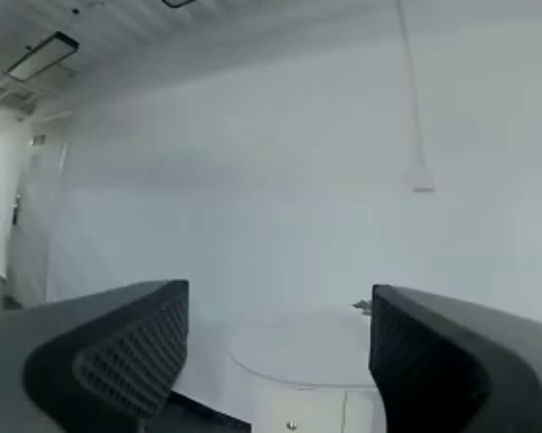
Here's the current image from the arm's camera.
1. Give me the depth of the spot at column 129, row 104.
About 198.4 cm.
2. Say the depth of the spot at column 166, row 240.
170.2 cm, roughly.
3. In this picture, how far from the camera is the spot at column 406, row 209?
Estimated at 113.9 cm.
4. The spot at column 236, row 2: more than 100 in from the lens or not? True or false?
false
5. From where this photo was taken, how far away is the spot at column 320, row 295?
128.6 cm.
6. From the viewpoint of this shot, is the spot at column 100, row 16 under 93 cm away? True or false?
false
